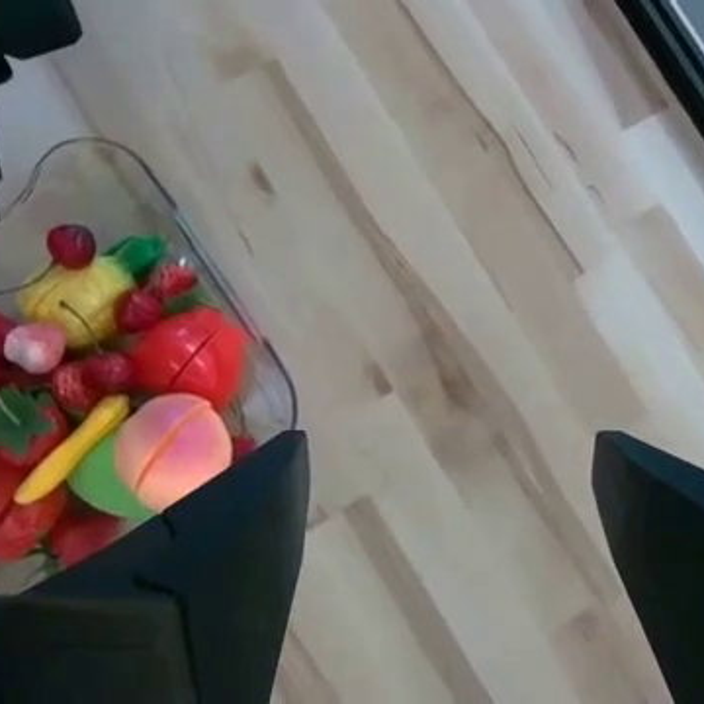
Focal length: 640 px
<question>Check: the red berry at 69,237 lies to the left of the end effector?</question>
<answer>Yes.</answer>
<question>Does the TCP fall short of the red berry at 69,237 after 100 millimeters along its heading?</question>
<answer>Yes.</answer>
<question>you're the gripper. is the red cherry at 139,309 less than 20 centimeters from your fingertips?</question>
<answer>No.</answer>
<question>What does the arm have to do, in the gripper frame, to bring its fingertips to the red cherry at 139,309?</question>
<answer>Left 150 millimeters / down 41 millimeters / forward 223 millimeters.</answer>
